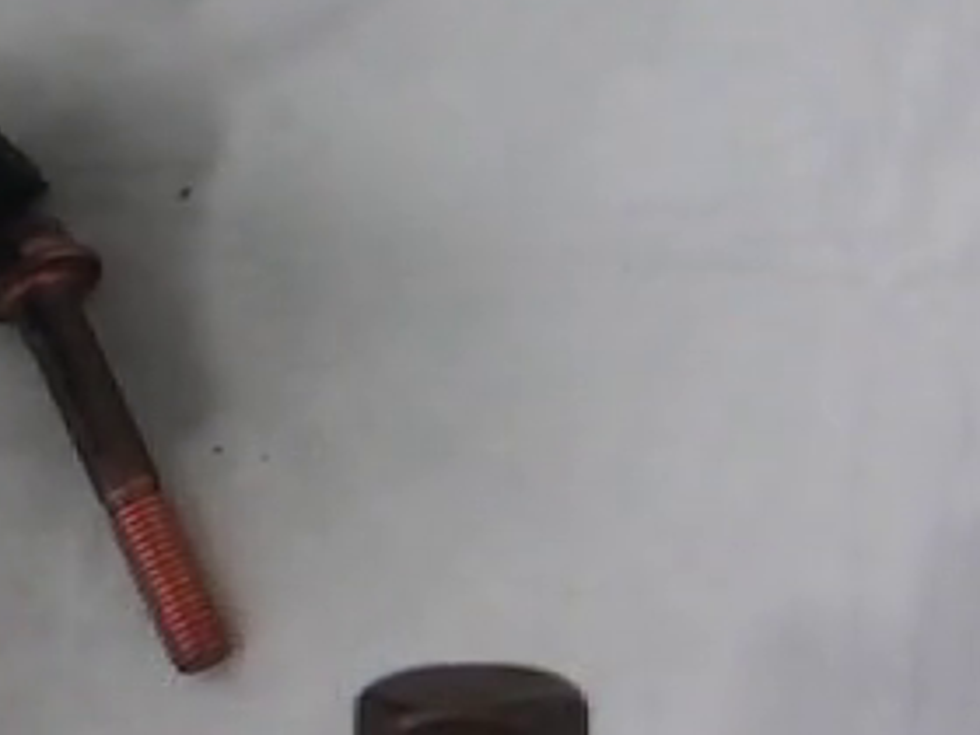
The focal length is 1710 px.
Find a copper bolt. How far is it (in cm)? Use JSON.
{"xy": [40, 295], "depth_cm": 26.4}
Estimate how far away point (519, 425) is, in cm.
25.2
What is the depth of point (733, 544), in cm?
24.3
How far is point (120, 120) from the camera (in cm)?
27.5
